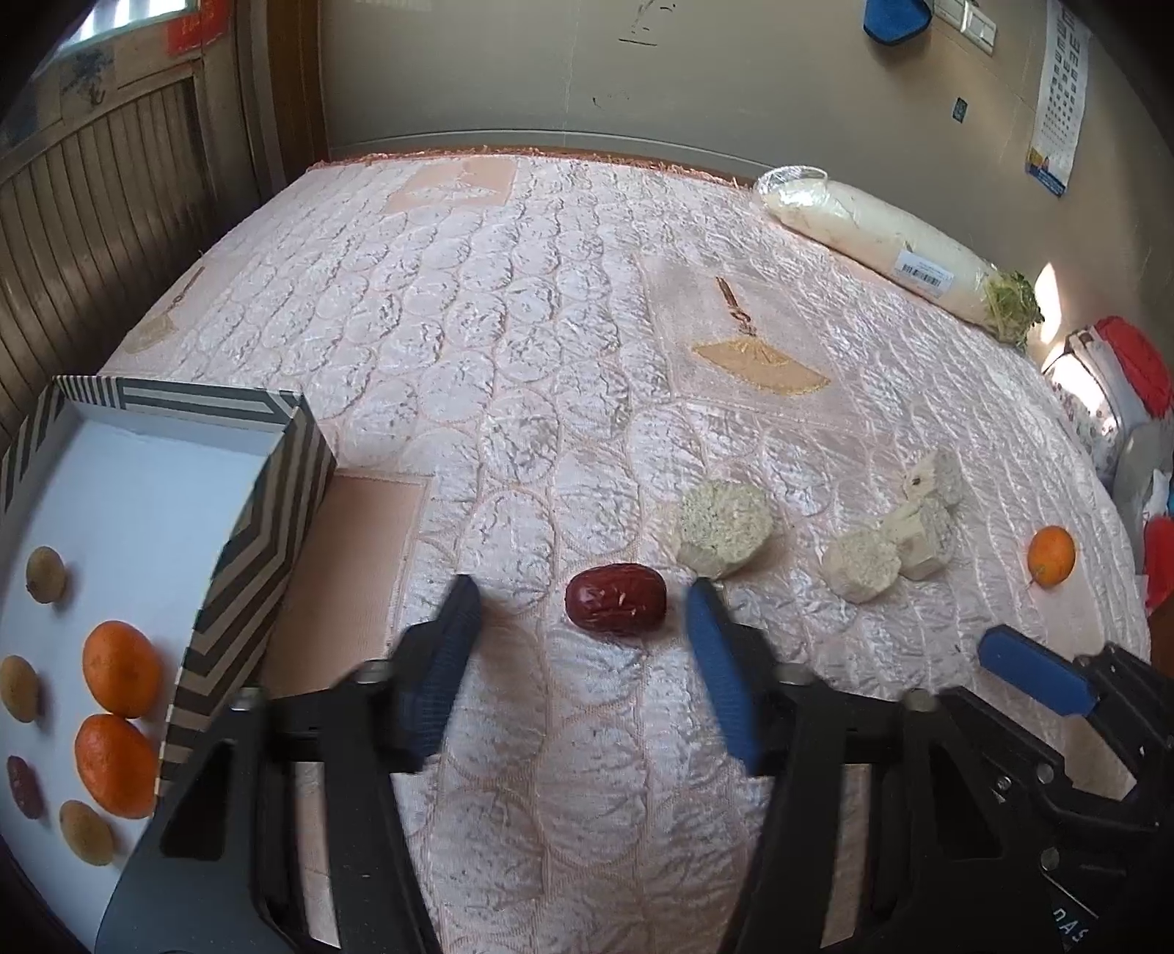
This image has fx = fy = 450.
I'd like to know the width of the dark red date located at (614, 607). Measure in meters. 0.028
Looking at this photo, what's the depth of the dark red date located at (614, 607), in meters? 0.115
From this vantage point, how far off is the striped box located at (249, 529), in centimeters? 9.6
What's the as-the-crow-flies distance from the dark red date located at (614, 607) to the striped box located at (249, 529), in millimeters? 101
